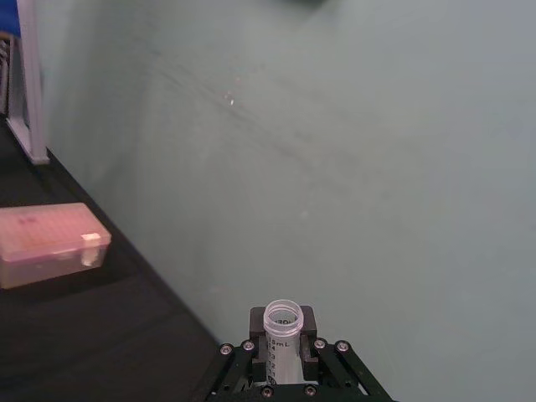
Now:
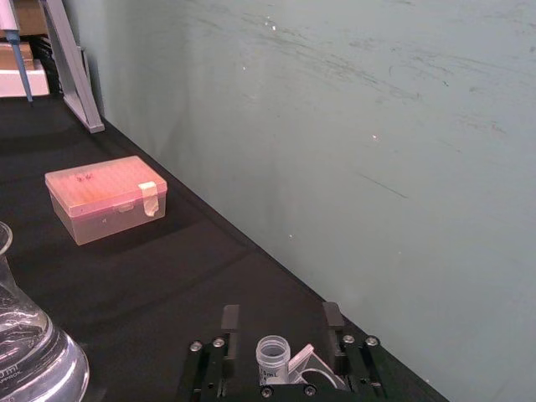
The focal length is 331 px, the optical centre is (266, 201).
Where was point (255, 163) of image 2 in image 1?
[193, 216]
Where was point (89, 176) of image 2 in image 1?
[31, 219]
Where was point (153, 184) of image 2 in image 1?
[97, 236]
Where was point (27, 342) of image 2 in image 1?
out of view
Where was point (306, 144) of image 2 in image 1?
[243, 208]
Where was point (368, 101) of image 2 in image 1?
[303, 183]
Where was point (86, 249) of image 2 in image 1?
[13, 294]
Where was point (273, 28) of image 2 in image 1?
[231, 102]
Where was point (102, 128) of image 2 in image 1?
[47, 162]
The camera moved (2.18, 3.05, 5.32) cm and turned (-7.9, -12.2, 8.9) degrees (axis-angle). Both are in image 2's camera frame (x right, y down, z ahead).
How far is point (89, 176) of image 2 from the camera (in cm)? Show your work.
Match in image 1: (31, 219)
Lens distortion: small
Without the rotation = (31, 219) rotated by (7.9, 12.2, -8.9) degrees = (126, 201)
Parallax in x = 126 - 89 = 37 px
Pixels from centre = 126 - 266 = -140 px
Depth = (focal length * move right - pixels from centre * move ahead) / parallax = (331 * 2.18 - (-140) * 5.32) / 37 = (721.58 - (-744.8)) / 37 = 1466.38 / 37 = 39.6 cm
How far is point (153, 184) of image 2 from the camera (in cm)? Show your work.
Match in image 1: (97, 236)
Lens distortion: small
Without the rotation = (97, 236) rotated by (7.9, 12.2, -8.9) degrees = (182, 208)
Parallax in x = 182 - 153 = 29 px
Pixels from centre = 182 - 266 = -84 px
Depth = (focal length * move right - pixels from centre * move ahead) / parallax = (331 * 2.18 - (-84) * 5.32) / 29 = (721.58 - (-446.88)) / 29 = 1168.46 / 29 = 40.3 cm
